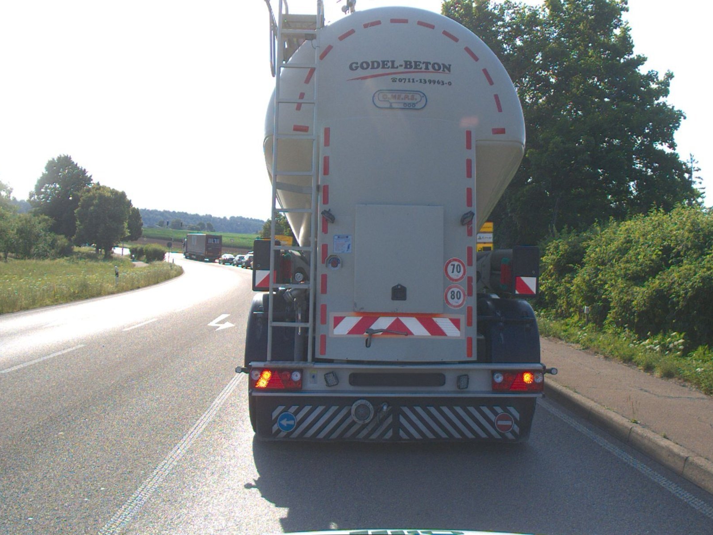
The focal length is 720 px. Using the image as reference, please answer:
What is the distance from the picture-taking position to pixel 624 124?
24.4 metres

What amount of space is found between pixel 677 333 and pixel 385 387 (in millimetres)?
5456

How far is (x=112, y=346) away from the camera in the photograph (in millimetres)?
12807

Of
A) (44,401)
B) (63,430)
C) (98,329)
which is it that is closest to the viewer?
(63,430)

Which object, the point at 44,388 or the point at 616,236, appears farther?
the point at 616,236

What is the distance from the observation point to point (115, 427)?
22.0ft

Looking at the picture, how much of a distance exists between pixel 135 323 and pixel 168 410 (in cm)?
1033

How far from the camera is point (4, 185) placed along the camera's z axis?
2946 inches

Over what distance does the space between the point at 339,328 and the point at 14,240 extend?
70842 millimetres

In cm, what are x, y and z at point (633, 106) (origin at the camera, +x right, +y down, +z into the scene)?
(938, -519, 2422)

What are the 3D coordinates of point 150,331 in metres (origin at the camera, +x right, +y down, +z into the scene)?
(-4.49, 1.32, 15.76)

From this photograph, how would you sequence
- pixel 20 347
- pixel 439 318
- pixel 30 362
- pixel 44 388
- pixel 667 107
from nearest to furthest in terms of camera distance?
pixel 439 318 → pixel 44 388 → pixel 30 362 → pixel 20 347 → pixel 667 107

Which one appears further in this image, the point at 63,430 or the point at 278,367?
the point at 63,430

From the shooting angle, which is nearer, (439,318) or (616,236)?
(439,318)

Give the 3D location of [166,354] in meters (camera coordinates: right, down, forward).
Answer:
(-3.14, 1.37, 11.96)

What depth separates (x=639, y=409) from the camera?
23.6ft

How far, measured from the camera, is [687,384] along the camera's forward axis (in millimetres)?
8916

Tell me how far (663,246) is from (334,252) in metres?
9.05

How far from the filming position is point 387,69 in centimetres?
619

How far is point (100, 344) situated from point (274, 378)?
8224 millimetres

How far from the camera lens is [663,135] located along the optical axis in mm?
24592

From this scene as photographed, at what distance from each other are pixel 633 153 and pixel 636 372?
2045 centimetres

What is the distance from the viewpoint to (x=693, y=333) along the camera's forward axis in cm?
1117
